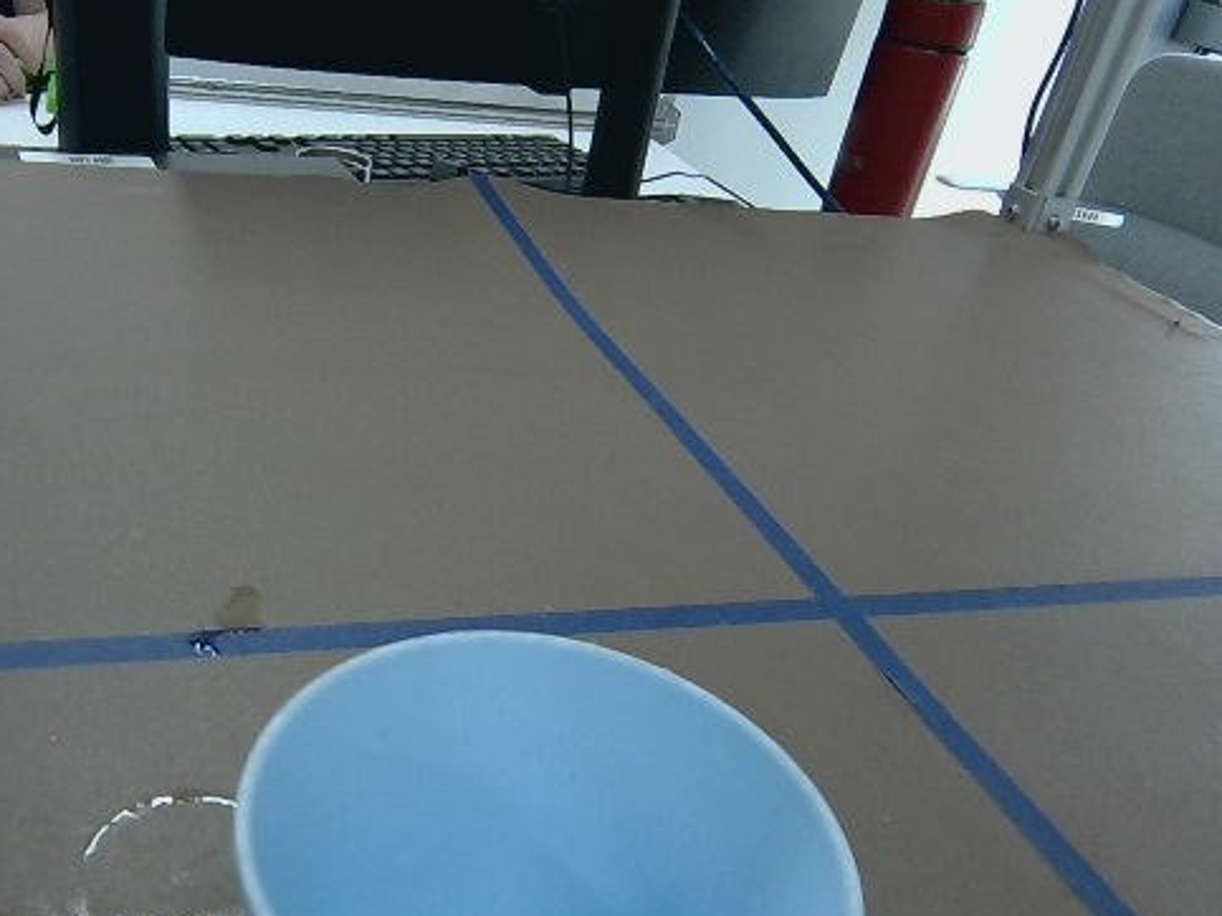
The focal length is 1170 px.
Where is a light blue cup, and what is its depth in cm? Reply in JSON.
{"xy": [557, 904], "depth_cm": 19.3}
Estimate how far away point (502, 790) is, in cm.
18.6
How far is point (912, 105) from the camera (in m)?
0.782
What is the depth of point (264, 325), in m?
0.466
